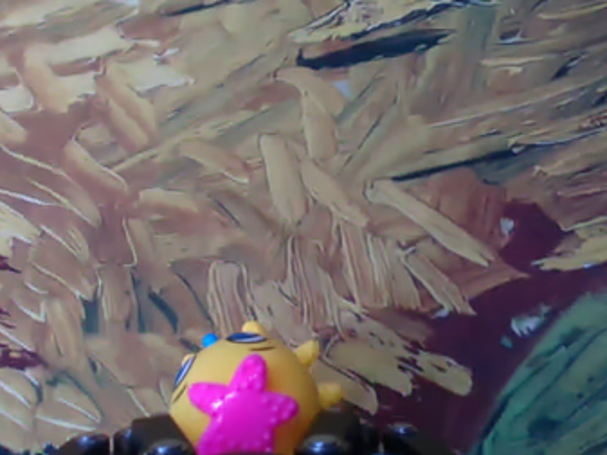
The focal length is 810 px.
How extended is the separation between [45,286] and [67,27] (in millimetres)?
113

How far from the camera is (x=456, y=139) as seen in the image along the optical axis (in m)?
0.339

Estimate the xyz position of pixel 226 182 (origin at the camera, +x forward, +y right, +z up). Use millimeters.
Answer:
(342, -33, 19)

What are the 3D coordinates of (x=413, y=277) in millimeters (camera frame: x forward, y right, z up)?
(337, 45, -21)

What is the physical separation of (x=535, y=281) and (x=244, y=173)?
127 mm

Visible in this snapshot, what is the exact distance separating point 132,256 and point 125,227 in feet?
0.042

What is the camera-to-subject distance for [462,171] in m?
0.338

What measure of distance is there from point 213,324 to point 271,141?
0.081m

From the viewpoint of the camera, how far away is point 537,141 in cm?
33.9

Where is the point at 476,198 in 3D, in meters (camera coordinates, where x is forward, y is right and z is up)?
(0.338, 0.071, 0.012)

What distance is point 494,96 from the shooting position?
1.113ft

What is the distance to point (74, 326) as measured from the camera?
34.2 cm

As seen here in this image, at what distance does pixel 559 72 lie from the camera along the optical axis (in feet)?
1.114

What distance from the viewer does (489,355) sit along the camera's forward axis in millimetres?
335

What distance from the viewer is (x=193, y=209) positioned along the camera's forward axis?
342 mm

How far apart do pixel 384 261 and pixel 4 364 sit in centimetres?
16.6

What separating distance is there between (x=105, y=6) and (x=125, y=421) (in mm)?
178

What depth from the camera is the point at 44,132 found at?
0.345 m
